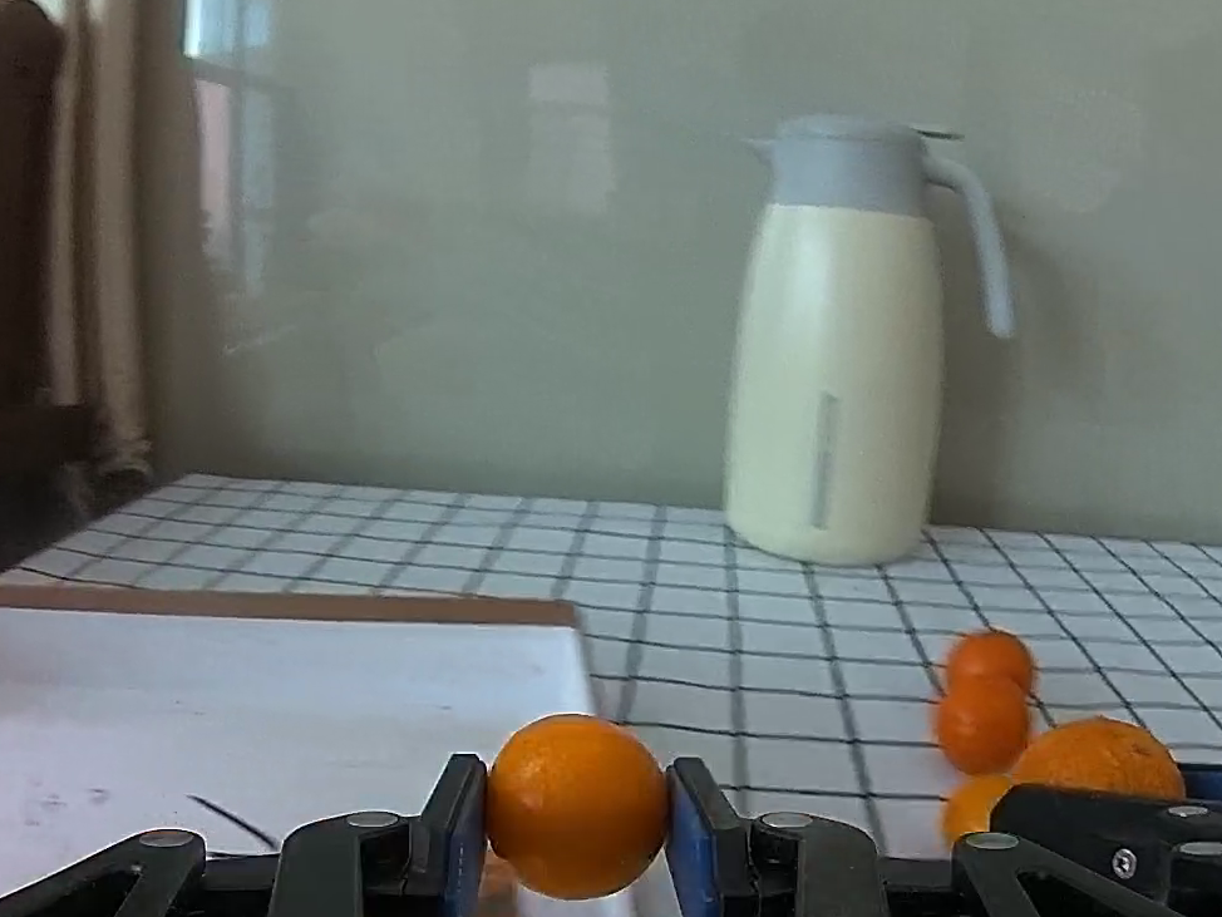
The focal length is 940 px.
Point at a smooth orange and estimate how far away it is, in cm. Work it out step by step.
Position in the image: (575, 794)
Edge pixels: (577, 714), (577, 898)
Span in pixels = 898 - 714 = 184 px
True span ~ 2.9 cm
Depth = focal length * true span / span in pixels = 940 * 2.9 / 184 = 14.8 cm
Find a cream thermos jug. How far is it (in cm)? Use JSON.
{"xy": [832, 438], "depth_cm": 53.6}
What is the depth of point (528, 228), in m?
0.67
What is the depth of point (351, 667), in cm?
36.6
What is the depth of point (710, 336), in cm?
66.9
